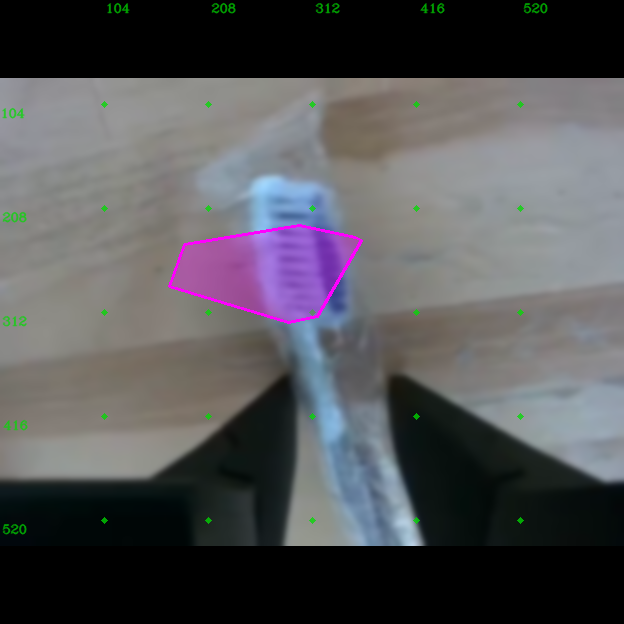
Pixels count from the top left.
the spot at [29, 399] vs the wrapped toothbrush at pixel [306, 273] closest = the wrapped toothbrush at pixel [306, 273]
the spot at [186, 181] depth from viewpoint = 3.2 in
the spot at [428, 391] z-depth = 3.7 in
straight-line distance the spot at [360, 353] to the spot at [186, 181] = 2.0 in
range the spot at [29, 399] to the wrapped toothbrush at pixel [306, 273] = 3.2 in
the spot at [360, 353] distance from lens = 3.7 in
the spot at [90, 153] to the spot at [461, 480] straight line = 3.6 in
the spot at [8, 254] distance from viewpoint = 3.6 in
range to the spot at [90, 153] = 3.2 in
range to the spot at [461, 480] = 2.6 in
